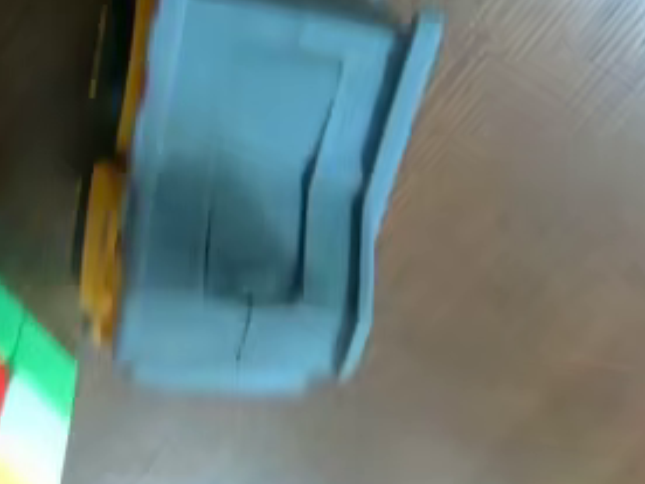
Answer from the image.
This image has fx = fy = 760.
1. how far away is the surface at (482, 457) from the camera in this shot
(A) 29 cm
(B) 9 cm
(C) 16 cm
A
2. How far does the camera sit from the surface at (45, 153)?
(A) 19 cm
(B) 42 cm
A
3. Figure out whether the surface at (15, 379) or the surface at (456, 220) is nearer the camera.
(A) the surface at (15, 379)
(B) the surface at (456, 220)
A
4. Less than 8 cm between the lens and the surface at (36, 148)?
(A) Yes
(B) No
B
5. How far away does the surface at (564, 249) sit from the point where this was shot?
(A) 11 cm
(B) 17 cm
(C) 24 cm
C
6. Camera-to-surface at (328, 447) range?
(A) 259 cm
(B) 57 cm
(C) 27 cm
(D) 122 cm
C
